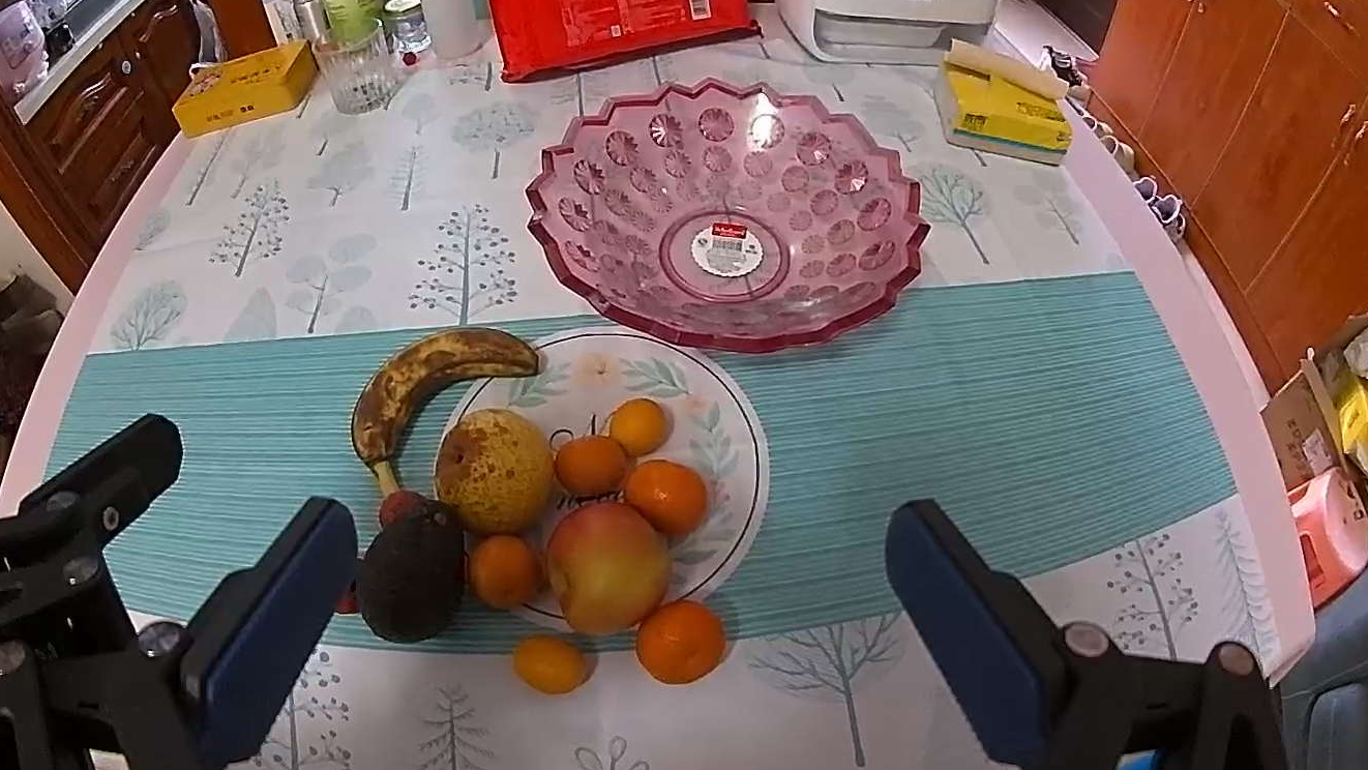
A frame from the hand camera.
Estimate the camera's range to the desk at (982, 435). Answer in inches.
Roughly 14.4 inches
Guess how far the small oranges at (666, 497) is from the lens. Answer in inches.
Roughly 12.7 inches
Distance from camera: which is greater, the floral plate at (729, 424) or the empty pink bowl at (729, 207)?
The empty pink bowl
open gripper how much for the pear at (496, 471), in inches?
Roughly 2.6 inches
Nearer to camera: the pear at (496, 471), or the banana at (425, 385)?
The pear
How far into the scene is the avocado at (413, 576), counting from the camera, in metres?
Roughly 0.283 metres
